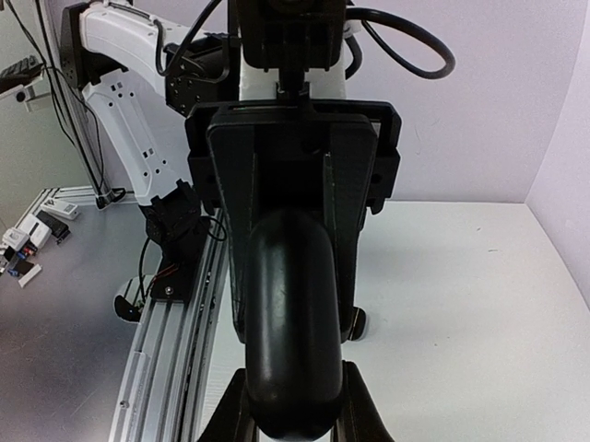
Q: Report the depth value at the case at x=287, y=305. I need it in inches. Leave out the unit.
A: 3.0
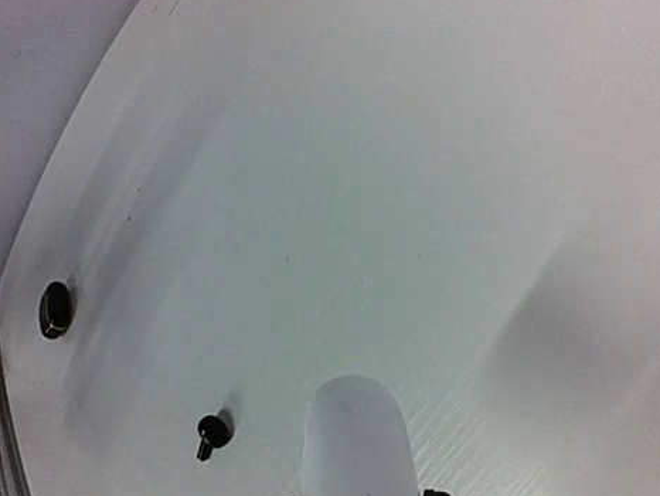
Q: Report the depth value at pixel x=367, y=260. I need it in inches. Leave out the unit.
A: 8.9
